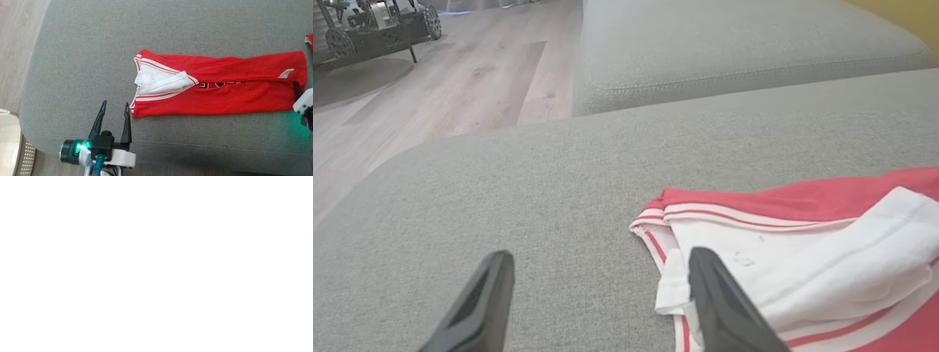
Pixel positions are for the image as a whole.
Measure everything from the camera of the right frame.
[request] in the picture how much farther away the spot at column 711, row 152 is than the spot at column 502, row 270
[reply] roughly 27.3 cm
[request] Which is at less depth: the spot at column 397, row 116 or the spot at column 462, row 198?
[reply] the spot at column 462, row 198
[request] I'd like to know the distance between the spot at column 840, row 327 and the spot at column 462, row 198.
[reply] roughly 28.7 cm
